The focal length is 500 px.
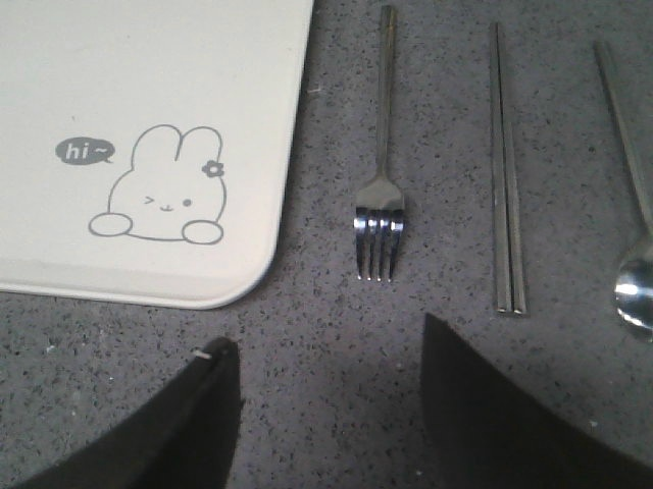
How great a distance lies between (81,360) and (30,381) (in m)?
0.023

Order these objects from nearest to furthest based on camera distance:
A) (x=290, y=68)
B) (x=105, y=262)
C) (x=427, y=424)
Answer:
(x=427, y=424) → (x=105, y=262) → (x=290, y=68)

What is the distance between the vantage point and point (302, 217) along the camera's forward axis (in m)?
0.257

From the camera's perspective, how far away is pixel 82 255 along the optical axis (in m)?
0.248

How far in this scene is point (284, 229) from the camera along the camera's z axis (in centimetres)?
25.4

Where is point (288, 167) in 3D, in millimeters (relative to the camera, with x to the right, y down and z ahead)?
(-18, -34, 259)

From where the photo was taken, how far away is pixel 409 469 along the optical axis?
0.674 ft

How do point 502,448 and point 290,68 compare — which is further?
point 290,68

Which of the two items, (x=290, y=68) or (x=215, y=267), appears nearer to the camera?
(x=215, y=267)

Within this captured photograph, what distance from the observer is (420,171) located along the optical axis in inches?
10.56

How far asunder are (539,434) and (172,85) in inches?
10.91

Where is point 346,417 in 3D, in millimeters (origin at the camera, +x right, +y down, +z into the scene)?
(10, 79, 214)

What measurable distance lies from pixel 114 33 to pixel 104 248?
147 mm

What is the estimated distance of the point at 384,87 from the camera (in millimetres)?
293

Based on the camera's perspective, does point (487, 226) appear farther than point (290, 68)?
No

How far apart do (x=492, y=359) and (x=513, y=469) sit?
0.546 ft

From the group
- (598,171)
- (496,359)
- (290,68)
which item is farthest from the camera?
(290,68)

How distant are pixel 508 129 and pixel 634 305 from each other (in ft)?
0.355

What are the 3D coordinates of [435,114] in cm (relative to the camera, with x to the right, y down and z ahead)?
(6.3, -6.7, 28.5)

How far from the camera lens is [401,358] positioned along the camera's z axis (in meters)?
0.225

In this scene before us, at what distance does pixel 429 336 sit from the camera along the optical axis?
11.0 cm

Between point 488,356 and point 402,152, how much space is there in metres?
0.115

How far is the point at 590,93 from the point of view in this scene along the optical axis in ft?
0.949
